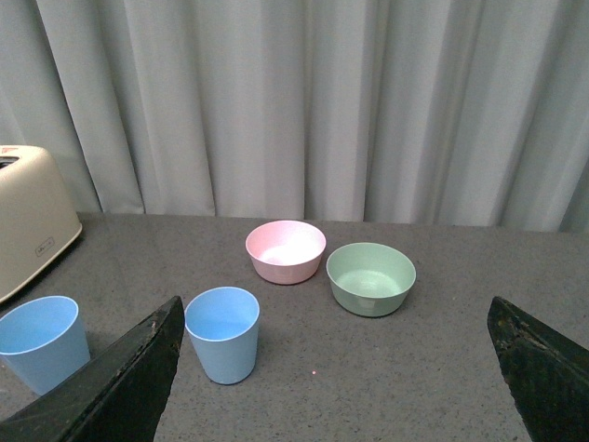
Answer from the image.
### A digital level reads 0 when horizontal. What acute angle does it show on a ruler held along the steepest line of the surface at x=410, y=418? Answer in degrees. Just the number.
0

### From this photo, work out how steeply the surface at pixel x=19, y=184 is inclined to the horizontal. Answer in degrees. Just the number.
83

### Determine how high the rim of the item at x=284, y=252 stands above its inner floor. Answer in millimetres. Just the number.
44

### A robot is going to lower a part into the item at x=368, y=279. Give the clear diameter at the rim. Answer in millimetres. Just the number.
112

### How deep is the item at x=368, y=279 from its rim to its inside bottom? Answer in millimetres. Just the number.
42

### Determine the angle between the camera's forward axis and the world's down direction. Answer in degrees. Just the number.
60

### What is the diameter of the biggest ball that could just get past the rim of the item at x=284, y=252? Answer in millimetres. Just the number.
115

